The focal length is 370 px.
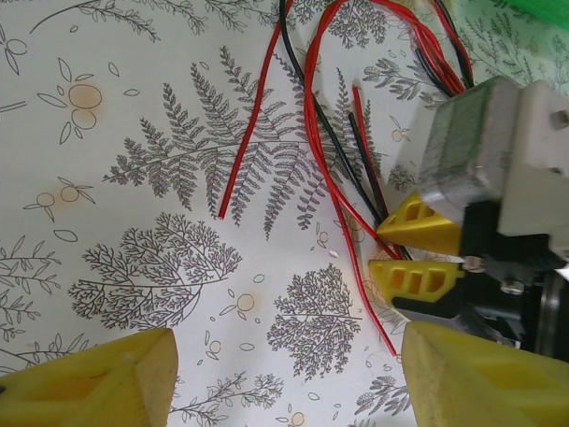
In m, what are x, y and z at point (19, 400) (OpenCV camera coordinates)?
(-0.045, 0.032, 0.062)

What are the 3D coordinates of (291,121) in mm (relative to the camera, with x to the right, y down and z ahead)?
(4, -51, 203)

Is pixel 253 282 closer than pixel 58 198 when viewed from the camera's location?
No

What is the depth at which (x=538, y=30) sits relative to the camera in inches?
12.58

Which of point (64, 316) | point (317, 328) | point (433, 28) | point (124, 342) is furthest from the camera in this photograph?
point (433, 28)

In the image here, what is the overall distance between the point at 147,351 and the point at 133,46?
14.6cm

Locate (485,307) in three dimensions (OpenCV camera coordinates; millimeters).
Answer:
(80, 38, 145)

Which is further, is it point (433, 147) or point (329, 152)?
point (329, 152)

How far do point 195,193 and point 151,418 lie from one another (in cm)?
11.4

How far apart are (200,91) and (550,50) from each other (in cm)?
33.0

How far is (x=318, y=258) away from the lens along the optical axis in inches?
8.14

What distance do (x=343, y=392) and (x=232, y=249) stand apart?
108 mm

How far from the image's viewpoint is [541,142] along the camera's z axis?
0.329ft

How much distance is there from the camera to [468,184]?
101 mm

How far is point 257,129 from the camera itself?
19.3 cm

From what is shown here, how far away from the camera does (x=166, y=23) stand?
17.4cm

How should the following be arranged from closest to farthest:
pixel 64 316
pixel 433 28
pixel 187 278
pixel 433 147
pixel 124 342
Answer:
pixel 124 342
pixel 433 147
pixel 64 316
pixel 187 278
pixel 433 28

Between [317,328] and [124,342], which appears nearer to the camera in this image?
[124,342]

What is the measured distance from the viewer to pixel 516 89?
105 millimetres

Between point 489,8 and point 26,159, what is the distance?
0.34 m

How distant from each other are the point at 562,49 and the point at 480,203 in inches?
13.49

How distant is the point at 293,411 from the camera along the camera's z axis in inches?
7.71

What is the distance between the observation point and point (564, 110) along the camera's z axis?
0.11 m
